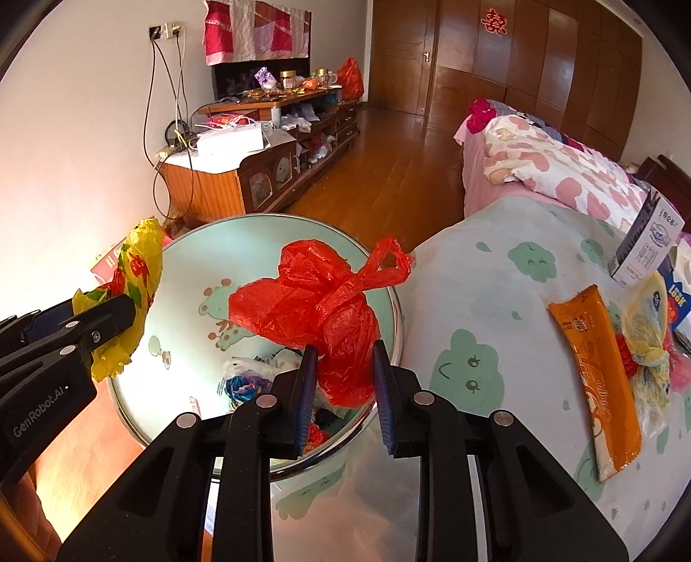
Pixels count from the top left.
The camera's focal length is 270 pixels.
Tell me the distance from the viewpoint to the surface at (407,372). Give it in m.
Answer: About 0.093m.
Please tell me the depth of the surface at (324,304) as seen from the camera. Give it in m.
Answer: About 0.119m.
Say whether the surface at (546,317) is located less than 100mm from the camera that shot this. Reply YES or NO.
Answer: NO.
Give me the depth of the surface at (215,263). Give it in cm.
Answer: About 24.9cm.
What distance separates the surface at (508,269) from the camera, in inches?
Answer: About 7.1in.
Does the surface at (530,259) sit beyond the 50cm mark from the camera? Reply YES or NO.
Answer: NO.
